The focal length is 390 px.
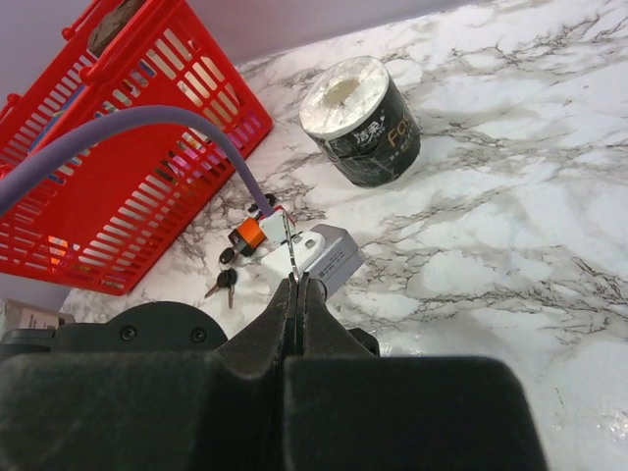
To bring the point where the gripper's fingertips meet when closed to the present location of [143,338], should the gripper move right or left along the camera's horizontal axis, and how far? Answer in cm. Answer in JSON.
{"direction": "left", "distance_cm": 6.4}

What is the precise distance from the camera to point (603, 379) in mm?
260

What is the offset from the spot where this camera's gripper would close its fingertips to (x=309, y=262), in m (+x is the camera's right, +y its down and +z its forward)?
(0.002, -0.006, 0.064)

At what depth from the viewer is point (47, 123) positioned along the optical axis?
2.186ft

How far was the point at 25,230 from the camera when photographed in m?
0.480

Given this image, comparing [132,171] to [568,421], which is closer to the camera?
[568,421]

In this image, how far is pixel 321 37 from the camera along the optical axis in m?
0.658

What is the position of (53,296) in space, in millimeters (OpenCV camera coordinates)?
(-522, 118, 756)

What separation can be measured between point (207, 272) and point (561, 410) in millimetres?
435

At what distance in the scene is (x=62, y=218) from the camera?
0.492 meters

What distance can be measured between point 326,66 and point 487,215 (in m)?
0.387

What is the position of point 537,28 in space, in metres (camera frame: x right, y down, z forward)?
(0.245, -0.231, 0.422)

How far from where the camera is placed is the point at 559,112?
0.364m

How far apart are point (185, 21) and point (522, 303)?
46.6cm

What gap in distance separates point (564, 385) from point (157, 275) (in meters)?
0.548

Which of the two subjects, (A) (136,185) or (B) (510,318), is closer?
(B) (510,318)

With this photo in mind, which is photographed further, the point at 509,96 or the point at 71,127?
the point at 71,127

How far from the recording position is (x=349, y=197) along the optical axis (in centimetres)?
46.1

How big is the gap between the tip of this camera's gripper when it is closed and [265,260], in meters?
0.086

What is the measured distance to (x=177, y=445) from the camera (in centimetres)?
3.1

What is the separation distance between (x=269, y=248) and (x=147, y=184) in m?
0.198

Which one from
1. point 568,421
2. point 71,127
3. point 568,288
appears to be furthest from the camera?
point 71,127

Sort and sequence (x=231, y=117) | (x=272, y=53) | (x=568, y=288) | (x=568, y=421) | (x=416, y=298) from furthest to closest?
(x=272, y=53) → (x=231, y=117) → (x=416, y=298) → (x=568, y=288) → (x=568, y=421)

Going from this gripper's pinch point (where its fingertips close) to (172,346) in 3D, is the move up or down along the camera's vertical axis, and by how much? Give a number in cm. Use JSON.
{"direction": "down", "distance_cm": 2.5}

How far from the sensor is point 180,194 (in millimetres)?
579

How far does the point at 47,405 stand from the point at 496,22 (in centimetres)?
56.3

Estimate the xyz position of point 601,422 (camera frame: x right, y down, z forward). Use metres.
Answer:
(0.188, 0.122, 0.252)
